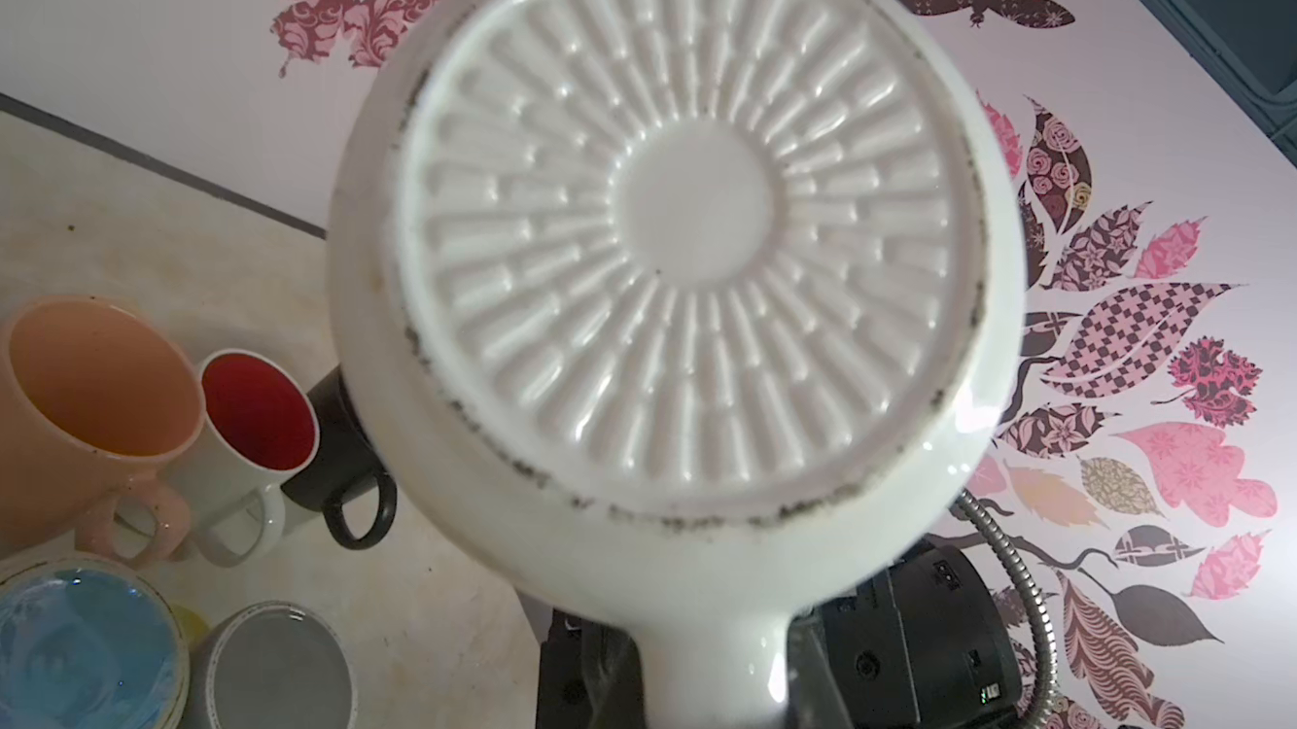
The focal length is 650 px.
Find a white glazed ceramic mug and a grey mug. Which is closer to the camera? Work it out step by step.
White glazed ceramic mug: at (675, 232), depth ≈ 7.9 cm
Grey mug: at (266, 727), depth ≈ 26.8 cm
Depths: 7.9 < 26.8
Answer: white glazed ceramic mug
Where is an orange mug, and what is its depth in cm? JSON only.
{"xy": [40, 427], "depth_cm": 27.5}
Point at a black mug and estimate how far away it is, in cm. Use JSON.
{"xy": [344, 464], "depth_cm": 45.1}
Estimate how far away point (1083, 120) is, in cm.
74.6
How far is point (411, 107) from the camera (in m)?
0.072
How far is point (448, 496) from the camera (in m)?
0.069
